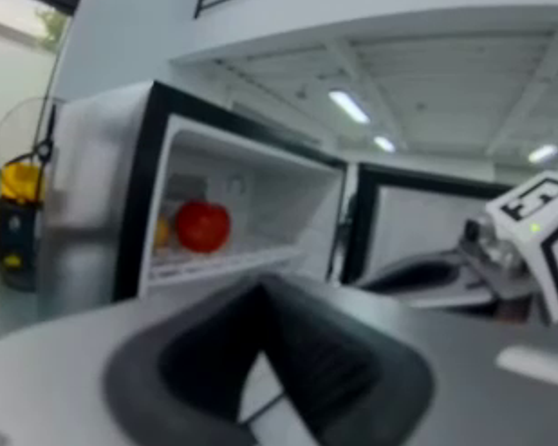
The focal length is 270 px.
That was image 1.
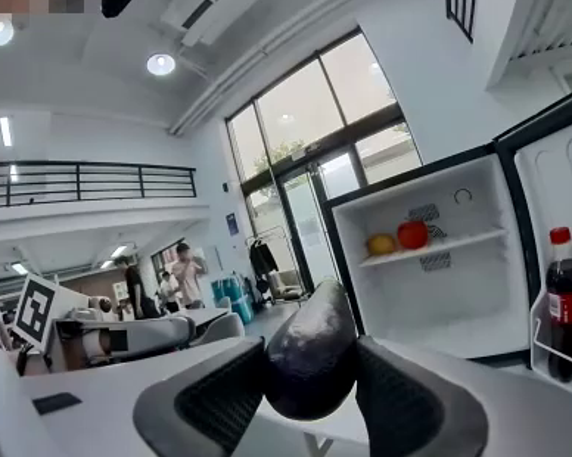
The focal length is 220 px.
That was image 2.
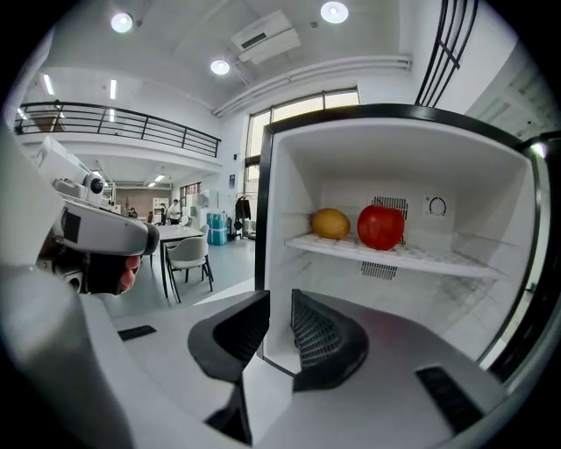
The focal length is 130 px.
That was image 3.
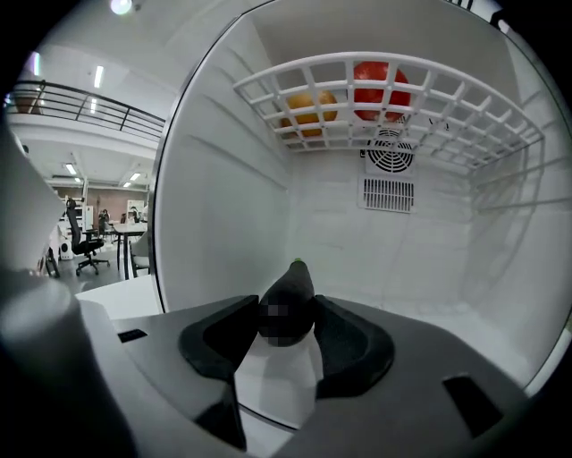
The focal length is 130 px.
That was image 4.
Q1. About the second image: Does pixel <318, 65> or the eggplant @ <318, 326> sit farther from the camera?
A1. pixel <318, 65>

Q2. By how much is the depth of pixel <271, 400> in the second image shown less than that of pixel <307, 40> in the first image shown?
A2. 1.77 m

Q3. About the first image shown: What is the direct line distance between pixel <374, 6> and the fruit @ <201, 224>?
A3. 1.93 m

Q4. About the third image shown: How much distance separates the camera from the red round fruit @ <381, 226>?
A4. 0.17 m

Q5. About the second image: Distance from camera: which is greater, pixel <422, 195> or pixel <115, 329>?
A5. pixel <422, 195>

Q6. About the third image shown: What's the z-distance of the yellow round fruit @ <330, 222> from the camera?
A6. 0.23 m

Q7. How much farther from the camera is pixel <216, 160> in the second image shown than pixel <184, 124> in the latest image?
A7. 4.65 m

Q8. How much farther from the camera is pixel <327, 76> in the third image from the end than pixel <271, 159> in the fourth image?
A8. 3.25 m

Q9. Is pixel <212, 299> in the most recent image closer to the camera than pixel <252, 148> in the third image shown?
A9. yes

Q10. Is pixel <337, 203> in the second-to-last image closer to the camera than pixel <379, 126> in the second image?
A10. yes

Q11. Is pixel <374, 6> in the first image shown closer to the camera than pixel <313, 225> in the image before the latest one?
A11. no

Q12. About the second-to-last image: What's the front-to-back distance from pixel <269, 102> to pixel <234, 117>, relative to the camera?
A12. 0.57 m

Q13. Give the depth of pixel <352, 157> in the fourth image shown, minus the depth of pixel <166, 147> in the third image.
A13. -2.49 m

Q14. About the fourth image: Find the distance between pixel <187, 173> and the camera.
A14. 0.08 m

